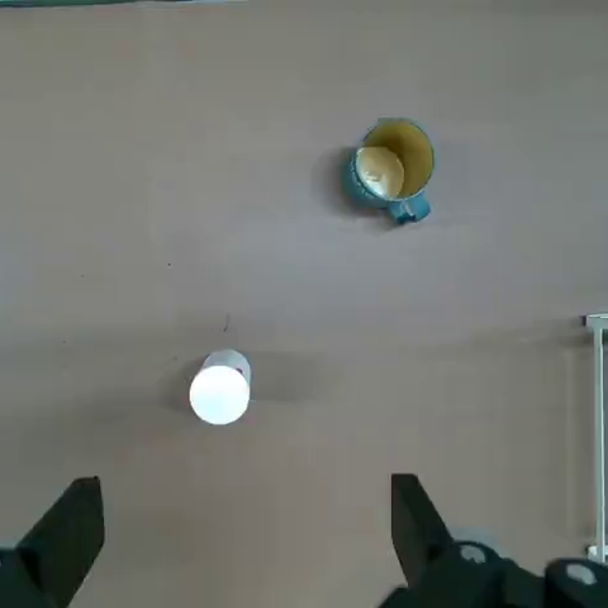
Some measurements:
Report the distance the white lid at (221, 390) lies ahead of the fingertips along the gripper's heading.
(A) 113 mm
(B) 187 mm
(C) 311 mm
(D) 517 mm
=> C
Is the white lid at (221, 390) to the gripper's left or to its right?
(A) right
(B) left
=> B
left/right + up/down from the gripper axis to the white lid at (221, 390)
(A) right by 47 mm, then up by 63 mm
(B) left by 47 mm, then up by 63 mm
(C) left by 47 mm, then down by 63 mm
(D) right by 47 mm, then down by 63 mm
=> C
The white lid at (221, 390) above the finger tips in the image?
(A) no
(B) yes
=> B
